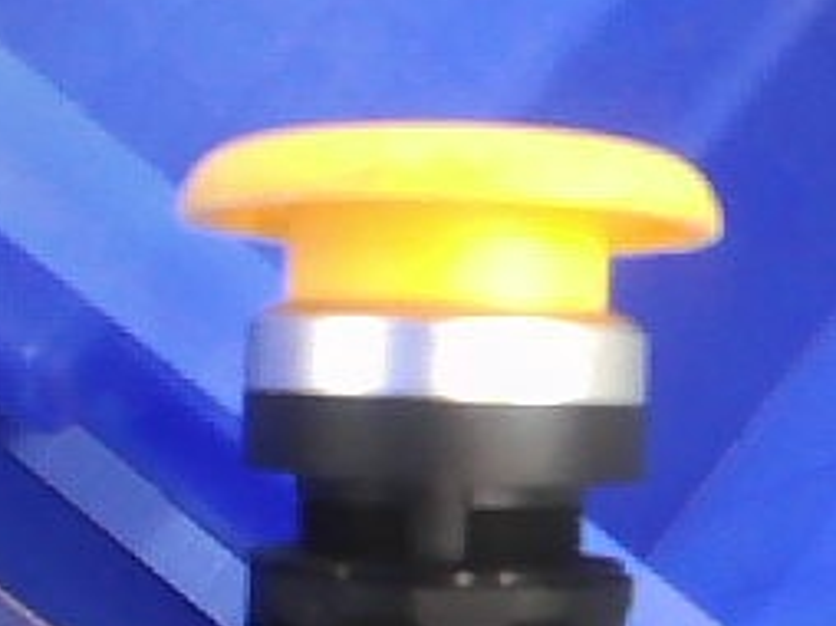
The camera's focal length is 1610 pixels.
How much jaw opening does the yellow-capped push button at (403,215) require? Give it in cm. Return JSON. Answer: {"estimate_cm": 1.3}
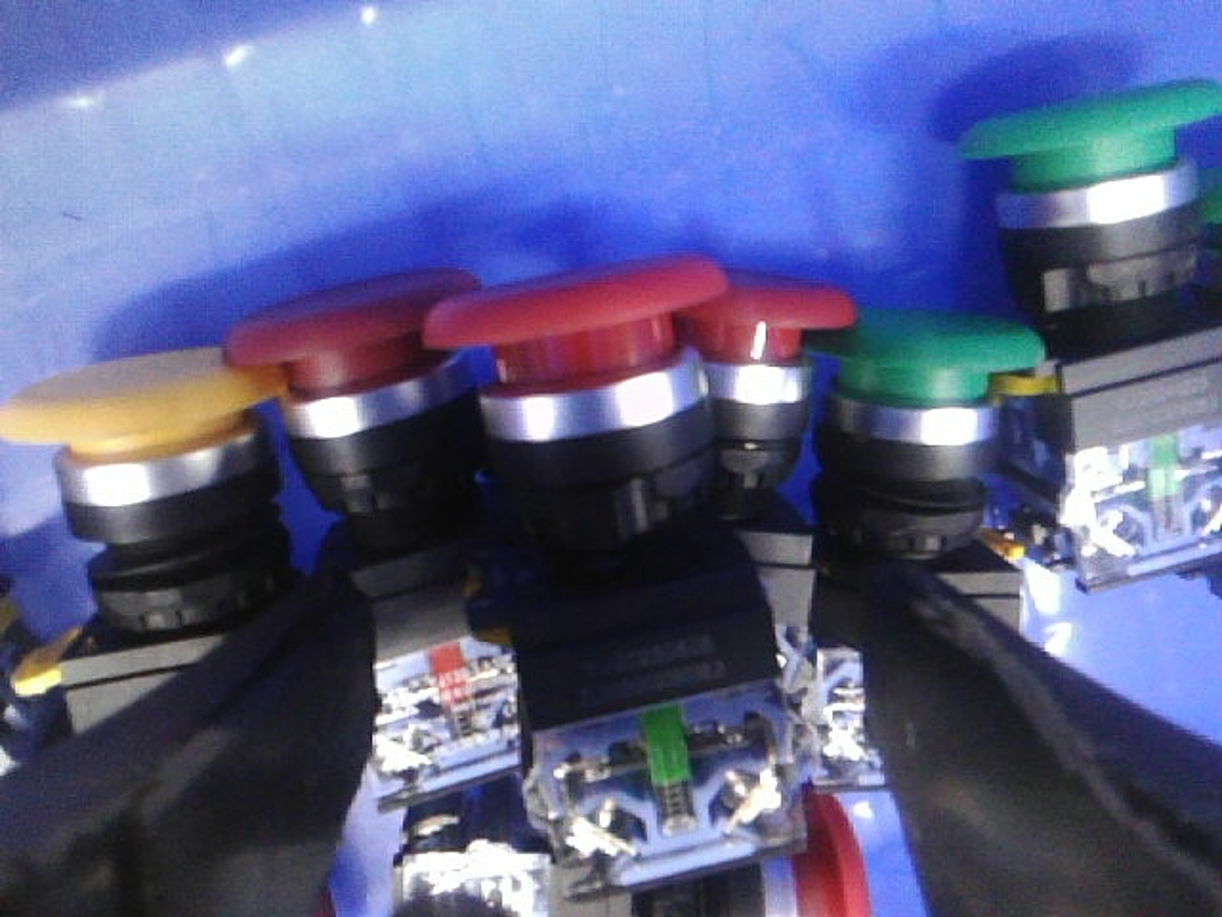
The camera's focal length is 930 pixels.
How much jaw opening does the red button at (569,325) require? Give it in cm. Return JSON. Answer: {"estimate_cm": 1.2}
